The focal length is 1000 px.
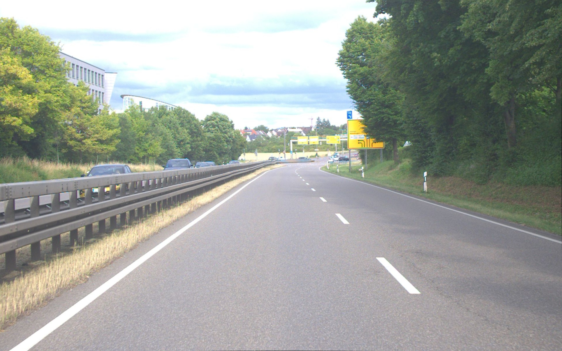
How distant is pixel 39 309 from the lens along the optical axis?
32.6 ft

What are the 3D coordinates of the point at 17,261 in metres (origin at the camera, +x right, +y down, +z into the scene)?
(-3.37, 1.14, 12.93)

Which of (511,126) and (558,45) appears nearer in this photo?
(558,45)

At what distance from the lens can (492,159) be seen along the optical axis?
50.4 m

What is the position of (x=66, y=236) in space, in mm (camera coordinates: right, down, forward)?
(-3309, 1003, 15582)

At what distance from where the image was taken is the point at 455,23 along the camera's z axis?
46326 mm

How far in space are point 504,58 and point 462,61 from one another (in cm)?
820

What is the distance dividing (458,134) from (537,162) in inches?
734

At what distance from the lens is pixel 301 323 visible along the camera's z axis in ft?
30.6

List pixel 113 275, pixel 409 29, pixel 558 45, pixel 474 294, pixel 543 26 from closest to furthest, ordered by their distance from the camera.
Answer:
pixel 474 294 < pixel 113 275 < pixel 558 45 < pixel 543 26 < pixel 409 29

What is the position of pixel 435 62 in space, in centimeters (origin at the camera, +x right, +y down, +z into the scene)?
(716, -498, 4579)

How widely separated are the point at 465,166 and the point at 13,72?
34259mm

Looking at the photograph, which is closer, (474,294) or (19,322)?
(19,322)

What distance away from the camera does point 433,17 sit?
47391mm

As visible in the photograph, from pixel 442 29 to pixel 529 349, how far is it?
3822cm

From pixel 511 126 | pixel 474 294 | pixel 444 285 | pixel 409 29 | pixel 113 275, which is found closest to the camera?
pixel 474 294

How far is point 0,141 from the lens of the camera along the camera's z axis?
77045 millimetres

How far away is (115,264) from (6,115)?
62.4 m

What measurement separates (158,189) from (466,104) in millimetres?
31437

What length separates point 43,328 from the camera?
29.4ft

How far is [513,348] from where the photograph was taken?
26.5 ft

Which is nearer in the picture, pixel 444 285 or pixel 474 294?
pixel 474 294

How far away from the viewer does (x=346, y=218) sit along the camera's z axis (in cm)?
2508
